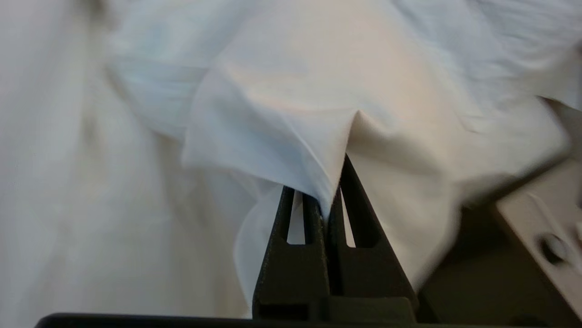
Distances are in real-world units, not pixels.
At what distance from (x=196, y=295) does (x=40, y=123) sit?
138 millimetres

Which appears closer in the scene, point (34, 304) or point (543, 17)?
point (34, 304)

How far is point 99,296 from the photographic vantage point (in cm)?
15.6

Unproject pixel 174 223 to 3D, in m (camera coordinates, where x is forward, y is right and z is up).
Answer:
(0.185, -0.074, -0.036)

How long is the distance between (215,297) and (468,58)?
0.645 metres

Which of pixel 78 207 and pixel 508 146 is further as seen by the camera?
pixel 508 146

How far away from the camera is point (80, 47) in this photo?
198 mm

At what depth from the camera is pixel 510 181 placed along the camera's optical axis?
65.6 cm

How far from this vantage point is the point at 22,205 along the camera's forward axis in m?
0.148

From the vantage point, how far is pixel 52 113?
175mm

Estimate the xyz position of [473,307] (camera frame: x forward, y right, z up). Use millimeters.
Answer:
(737, 462, -358)

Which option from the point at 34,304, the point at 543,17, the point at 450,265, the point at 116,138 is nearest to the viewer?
the point at 34,304

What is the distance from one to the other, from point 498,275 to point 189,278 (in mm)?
744

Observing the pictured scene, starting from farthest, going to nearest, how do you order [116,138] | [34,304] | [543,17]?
[543,17] > [116,138] > [34,304]

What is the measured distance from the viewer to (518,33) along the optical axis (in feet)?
1.838

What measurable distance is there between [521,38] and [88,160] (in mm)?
723

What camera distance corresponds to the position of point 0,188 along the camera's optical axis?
147 millimetres

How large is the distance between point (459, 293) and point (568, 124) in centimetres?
56.4

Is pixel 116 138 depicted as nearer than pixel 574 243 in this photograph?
Yes

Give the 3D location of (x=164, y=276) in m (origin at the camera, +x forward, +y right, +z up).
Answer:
(0.177, -0.076, -0.067)

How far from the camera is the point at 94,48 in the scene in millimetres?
202

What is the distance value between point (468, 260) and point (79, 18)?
90.0 centimetres

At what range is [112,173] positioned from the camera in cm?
17.5
